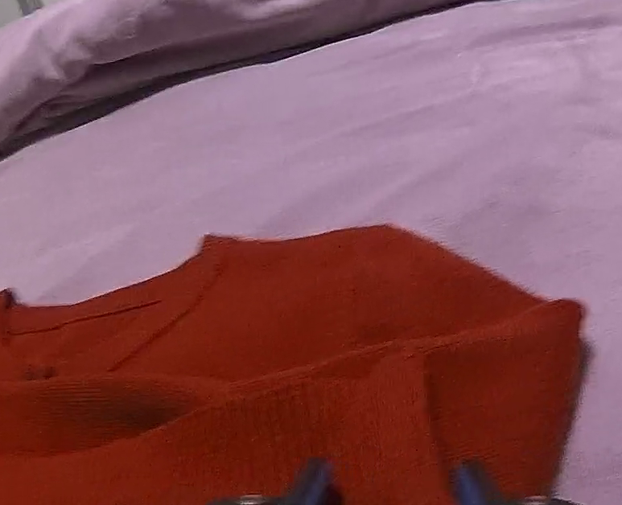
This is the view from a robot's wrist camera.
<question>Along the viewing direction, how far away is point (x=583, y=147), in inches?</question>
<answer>Depth: 11.6 in.</answer>
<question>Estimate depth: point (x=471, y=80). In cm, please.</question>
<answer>Roughly 42.0 cm.</answer>
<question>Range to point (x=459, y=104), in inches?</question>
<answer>Somewhere near 15.2 in.</answer>
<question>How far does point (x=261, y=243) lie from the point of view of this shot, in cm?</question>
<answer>Point (x=261, y=243) sits about 29.8 cm away.</answer>
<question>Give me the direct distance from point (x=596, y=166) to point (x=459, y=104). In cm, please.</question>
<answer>Roughly 13.2 cm.</answer>
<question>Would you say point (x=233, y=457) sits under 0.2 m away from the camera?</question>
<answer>Yes</answer>
